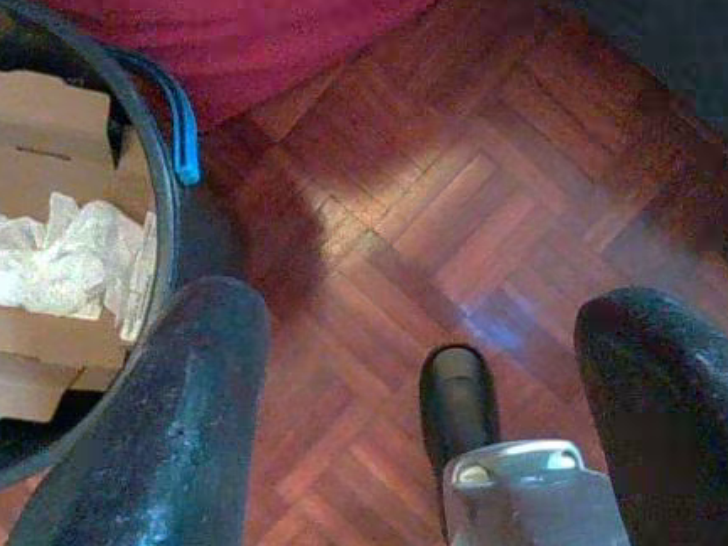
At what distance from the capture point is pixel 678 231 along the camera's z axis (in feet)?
2.042

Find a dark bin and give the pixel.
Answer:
(155, 213)

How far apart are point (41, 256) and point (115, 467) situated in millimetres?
515

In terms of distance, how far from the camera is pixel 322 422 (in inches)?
25.54

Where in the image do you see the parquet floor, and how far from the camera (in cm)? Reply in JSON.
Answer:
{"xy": [390, 194], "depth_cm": 64.6}

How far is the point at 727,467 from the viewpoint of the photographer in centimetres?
6.3

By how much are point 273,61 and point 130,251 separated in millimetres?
197

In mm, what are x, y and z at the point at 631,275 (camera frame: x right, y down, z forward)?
(248, 3, 625)

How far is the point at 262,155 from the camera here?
0.655 m

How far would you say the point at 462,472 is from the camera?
1.179 ft

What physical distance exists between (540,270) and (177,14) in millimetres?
379

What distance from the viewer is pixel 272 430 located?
653 millimetres

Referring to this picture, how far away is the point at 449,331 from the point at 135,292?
0.287 metres

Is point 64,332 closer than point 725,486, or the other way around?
point 725,486

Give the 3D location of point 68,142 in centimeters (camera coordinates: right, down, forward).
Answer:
(-21.2, -9.3, 48.8)

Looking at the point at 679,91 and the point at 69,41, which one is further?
the point at 679,91

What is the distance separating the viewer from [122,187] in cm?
51.1

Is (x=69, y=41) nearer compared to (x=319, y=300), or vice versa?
(x=69, y=41)

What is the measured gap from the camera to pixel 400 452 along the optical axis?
2.105 ft
